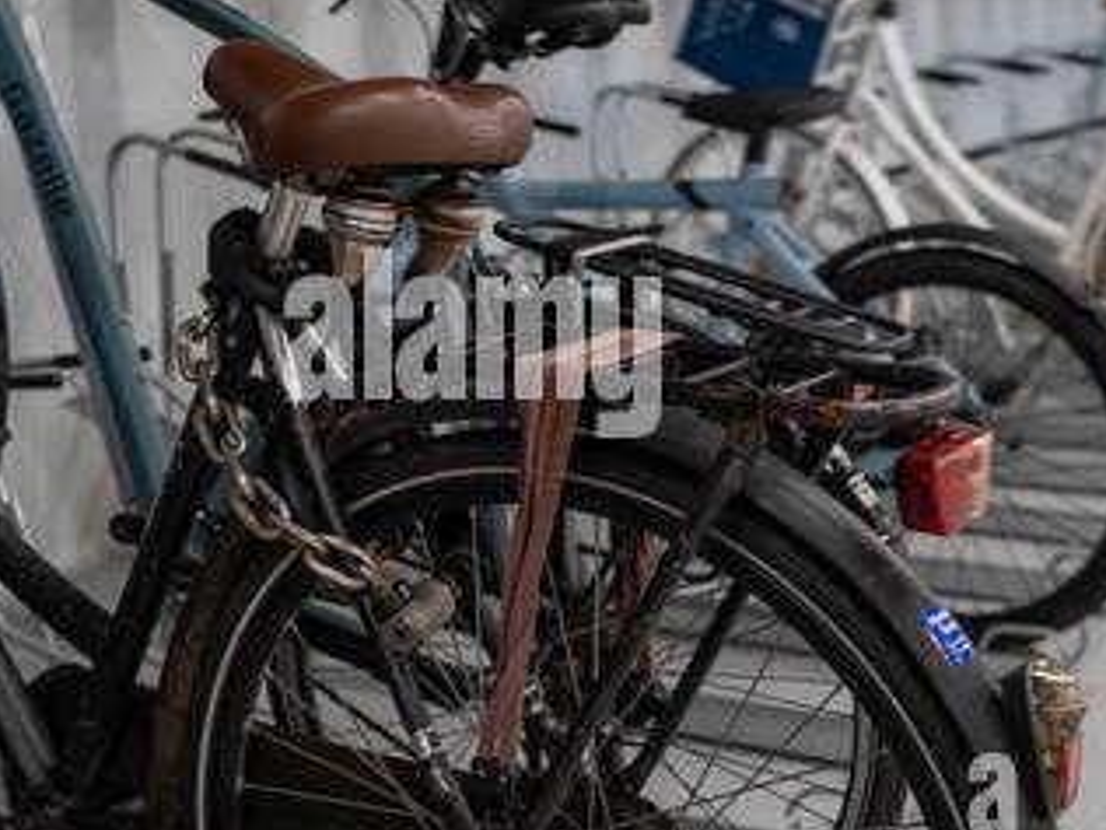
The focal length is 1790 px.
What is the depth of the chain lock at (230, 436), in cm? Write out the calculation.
Edges: (180, 325), (359, 594)
Real span ≈ 26.0 cm
Span in the image = √((359 - 180)² + (594 - 325)²) = 323 px
Depth = focal length × real span / span in the image = 1790 × 26.0 / 323 = 144.1 cm
